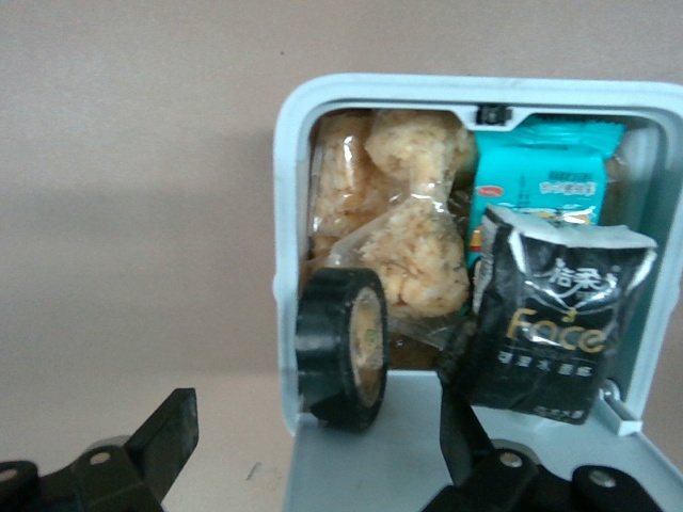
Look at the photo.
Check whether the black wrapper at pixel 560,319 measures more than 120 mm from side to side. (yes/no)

no

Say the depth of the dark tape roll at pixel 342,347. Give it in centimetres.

14.3

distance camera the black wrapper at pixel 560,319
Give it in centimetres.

14.3

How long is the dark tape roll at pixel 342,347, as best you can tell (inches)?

2.5

